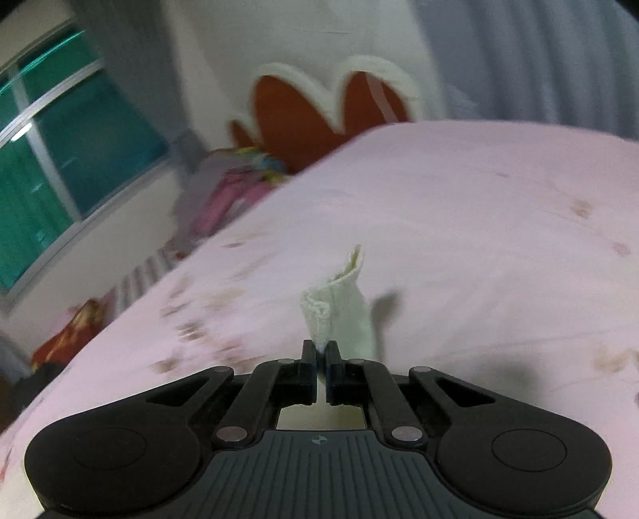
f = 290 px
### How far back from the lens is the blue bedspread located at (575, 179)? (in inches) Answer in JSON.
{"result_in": null}

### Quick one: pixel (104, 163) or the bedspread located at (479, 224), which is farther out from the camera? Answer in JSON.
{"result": "pixel (104, 163)"}

